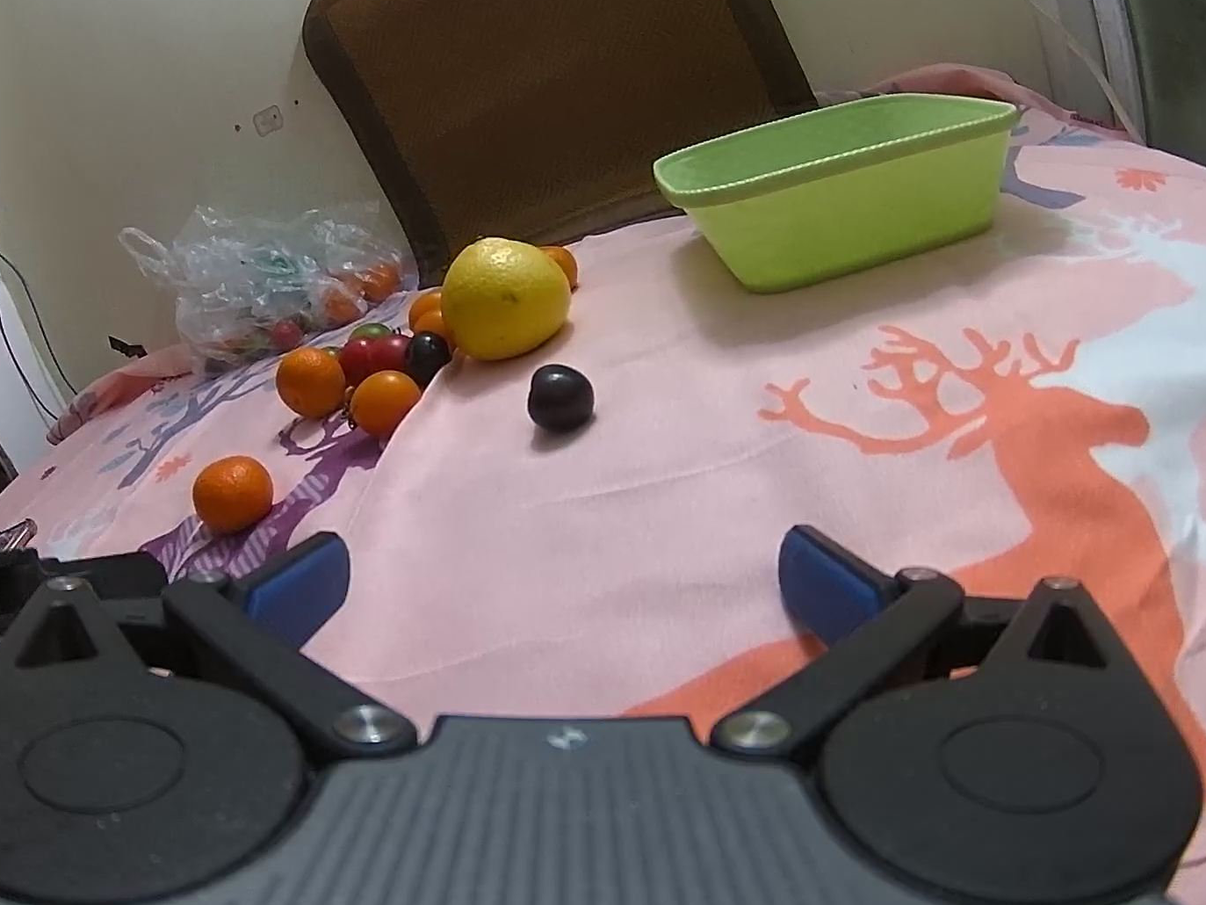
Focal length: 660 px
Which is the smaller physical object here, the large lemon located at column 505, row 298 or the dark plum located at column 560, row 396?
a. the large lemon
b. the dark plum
b.
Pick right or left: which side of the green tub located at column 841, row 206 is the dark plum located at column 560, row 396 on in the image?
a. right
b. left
b.
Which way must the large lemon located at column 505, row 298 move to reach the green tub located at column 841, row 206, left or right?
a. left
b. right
b.
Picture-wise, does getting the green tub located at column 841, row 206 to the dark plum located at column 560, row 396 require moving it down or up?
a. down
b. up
a.
